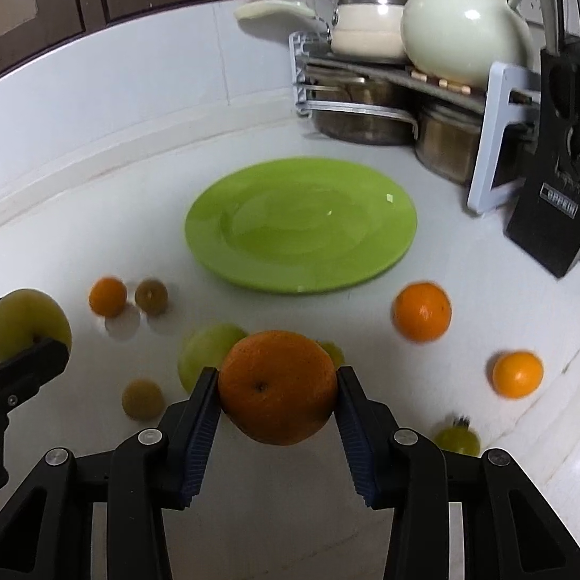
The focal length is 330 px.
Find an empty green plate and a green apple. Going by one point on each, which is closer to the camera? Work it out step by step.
Empty green plate: pixel (299, 225), depth ≈ 30.7 cm
Green apple: pixel (206, 349), depth ≈ 16.9 cm
Depths: 16.9 < 30.7
Closer to the camera: green apple
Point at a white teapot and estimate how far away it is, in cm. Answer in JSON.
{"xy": [463, 39], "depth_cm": 20.2}
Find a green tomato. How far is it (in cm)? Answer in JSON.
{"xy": [458, 439], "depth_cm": 13.7}
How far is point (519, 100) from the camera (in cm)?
21.7
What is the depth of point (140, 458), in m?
0.065
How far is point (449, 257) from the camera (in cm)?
26.5
